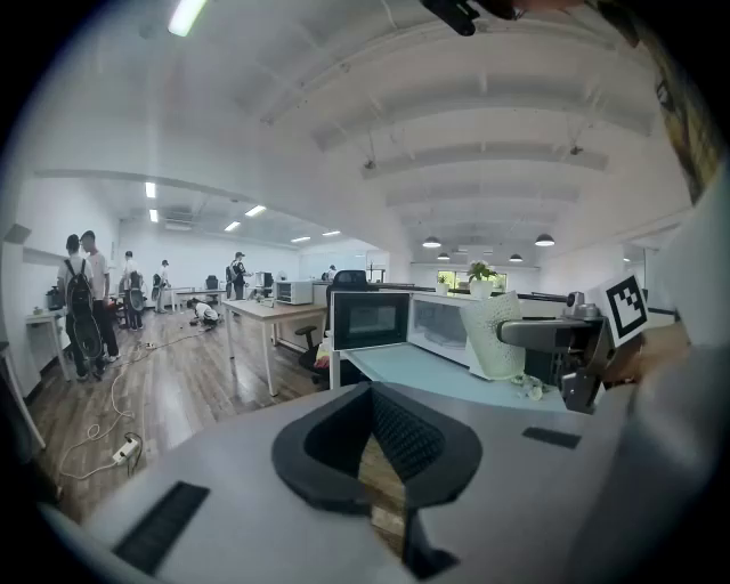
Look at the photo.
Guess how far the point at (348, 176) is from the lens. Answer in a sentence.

It's 3.53 m away.

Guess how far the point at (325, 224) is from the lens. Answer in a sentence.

It's 3.47 m away.

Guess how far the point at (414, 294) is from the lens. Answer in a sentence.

It's 0.77 m away.

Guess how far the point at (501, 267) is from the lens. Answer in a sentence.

It's 5.17 m away.

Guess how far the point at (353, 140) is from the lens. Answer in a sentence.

It's 2.56 m away.

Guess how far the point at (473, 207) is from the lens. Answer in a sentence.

It's 4.10 m away.

